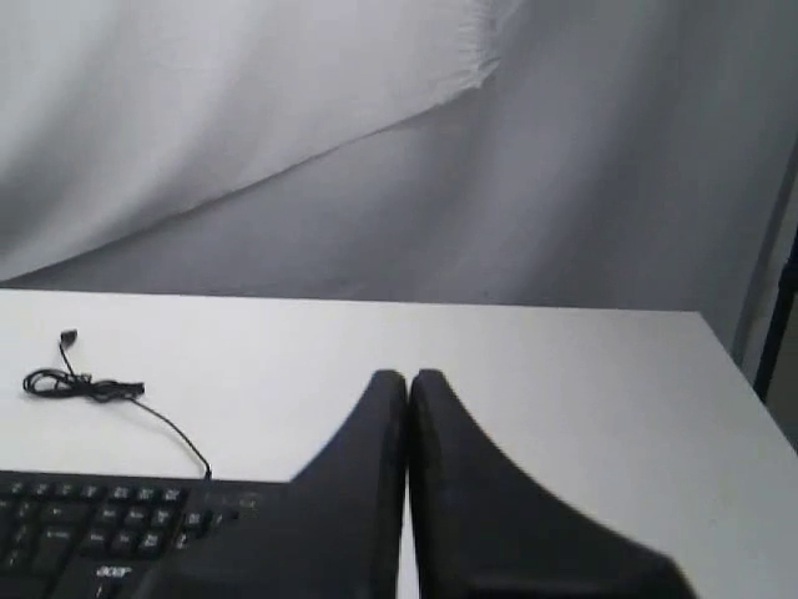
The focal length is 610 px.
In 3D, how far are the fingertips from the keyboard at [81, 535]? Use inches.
16.1 in
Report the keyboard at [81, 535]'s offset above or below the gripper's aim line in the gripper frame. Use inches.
9.8 in down
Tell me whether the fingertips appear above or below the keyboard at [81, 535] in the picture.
above
